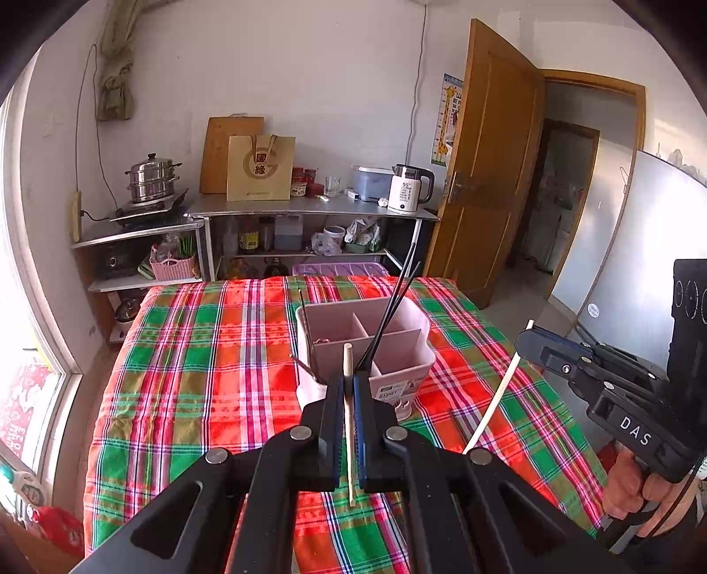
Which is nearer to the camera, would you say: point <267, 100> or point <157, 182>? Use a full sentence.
Depth-wise, of point <267, 100> and point <157, 182>, the nearer is point <157, 182>.
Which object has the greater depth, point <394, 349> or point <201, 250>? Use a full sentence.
Comparing point <201, 250> and point <394, 349>, the more distant object is point <201, 250>.
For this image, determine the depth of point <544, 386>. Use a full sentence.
The camera is separated from point <544, 386> by 416 millimetres.
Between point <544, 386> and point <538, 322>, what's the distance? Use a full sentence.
Going straight from point <544, 386> to point <538, 322> covers 2115 millimetres.
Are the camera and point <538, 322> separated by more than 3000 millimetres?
no
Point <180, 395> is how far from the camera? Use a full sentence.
In camera coordinates, point <180, 395> has a depth of 317 millimetres.
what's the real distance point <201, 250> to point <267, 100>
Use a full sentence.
Point <201, 250> and point <267, 100> are 898 millimetres apart.
